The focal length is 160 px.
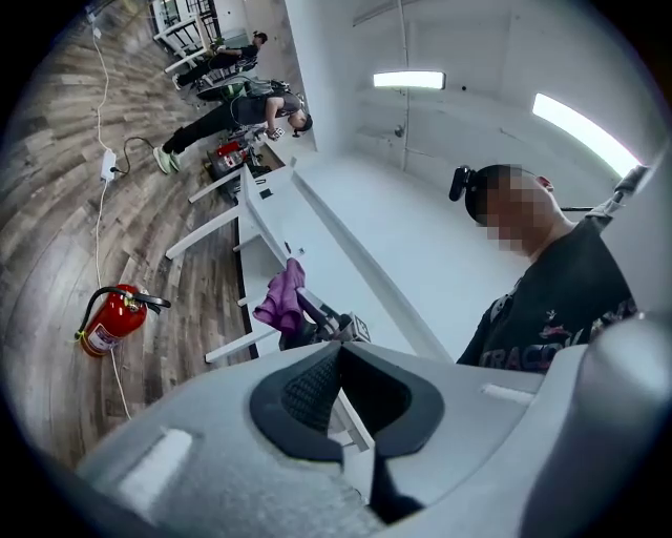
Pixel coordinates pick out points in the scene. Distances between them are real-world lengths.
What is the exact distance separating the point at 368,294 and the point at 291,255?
3.198 feet

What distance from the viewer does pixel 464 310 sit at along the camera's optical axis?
3.524ft

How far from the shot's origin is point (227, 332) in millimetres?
1105

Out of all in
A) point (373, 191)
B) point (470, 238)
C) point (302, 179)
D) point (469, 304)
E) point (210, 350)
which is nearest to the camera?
point (210, 350)

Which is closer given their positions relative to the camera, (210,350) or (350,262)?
(210,350)

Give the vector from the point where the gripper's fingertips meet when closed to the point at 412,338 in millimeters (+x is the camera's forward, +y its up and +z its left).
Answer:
(1052, -535, -593)

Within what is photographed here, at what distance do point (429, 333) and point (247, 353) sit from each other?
1542 millimetres

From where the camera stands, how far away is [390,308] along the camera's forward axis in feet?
4.38

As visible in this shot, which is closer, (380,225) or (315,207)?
(380,225)

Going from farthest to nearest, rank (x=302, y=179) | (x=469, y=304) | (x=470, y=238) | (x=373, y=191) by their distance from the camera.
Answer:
(x=302, y=179), (x=373, y=191), (x=470, y=238), (x=469, y=304)

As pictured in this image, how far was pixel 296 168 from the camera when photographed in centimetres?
294.5

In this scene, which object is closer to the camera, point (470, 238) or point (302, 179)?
point (470, 238)

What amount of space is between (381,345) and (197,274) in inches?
63.26

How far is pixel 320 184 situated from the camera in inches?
94.38

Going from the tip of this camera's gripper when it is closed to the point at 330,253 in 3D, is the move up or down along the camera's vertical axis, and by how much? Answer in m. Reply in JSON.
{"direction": "up", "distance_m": 0.197}

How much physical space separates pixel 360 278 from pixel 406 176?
76.19 inches

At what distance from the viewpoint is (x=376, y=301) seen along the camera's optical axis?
1.39m

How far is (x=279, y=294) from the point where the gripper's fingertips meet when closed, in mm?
181

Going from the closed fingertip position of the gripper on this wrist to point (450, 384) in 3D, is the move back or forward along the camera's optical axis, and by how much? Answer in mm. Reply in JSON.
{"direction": "back", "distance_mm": 58}

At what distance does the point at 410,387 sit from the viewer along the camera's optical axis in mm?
56

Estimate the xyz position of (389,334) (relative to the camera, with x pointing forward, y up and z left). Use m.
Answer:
(1.210, -0.557, -0.416)

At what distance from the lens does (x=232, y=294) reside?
58.31 inches

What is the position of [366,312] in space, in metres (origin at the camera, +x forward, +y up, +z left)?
(1.341, -0.401, -0.251)

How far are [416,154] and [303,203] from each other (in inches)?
74.36

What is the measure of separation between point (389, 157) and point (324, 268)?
2365 millimetres

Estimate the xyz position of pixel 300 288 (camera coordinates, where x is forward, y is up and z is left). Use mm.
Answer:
(286, -40, 68)

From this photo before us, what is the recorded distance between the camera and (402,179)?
219.3cm
